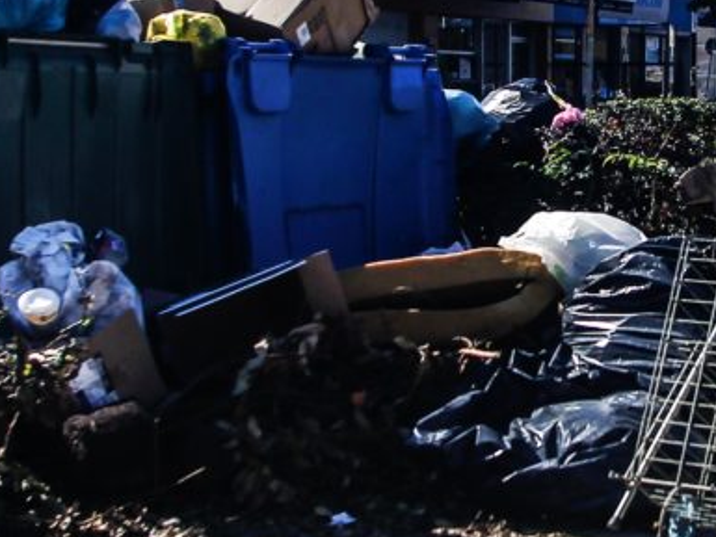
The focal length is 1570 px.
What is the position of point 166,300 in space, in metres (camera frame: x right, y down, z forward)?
(-0.73, 0.12, 6.27)

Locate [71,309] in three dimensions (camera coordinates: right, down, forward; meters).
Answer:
(-1.00, 0.14, 5.73)

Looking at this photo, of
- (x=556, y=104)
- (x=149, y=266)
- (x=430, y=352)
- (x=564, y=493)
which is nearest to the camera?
(x=564, y=493)

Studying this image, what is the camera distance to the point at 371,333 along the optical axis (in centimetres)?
583

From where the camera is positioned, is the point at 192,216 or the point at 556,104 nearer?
the point at 192,216

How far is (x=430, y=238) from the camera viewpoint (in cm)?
811

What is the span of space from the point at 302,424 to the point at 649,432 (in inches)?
44.7

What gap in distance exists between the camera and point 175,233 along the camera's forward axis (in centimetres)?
716

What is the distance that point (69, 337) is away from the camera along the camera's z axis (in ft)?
18.1

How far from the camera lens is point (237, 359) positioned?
18.6ft

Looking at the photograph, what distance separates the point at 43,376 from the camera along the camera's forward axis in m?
4.91

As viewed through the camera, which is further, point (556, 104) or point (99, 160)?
point (556, 104)

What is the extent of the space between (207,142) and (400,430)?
2.35 meters

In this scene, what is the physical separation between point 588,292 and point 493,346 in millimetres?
436

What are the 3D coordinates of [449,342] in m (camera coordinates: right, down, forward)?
(0.35, 0.29, 6.09)

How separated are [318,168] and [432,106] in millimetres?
938

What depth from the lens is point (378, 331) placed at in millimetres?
5873

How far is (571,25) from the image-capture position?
34218mm

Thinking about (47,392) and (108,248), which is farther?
(108,248)

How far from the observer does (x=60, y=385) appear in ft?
16.5

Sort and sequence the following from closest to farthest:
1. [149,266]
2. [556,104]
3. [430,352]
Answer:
[430,352], [149,266], [556,104]

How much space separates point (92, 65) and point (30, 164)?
1.72 feet

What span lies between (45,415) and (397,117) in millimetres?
3345
